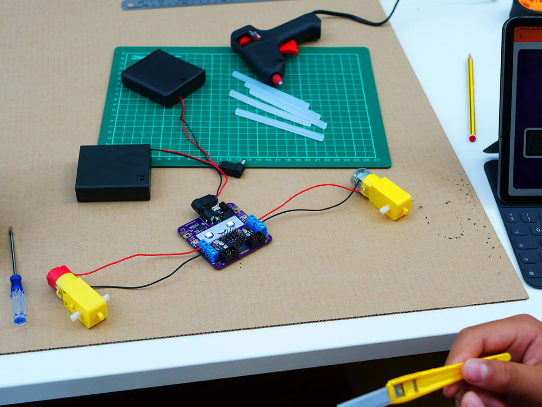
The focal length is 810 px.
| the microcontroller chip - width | 0.058 meters |
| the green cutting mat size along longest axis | 0.301 meters |
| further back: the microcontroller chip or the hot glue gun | The hot glue gun |
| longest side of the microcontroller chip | 0.083 meters |
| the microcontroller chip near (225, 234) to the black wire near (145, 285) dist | 0.088 meters |
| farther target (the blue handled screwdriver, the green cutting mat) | The green cutting mat |
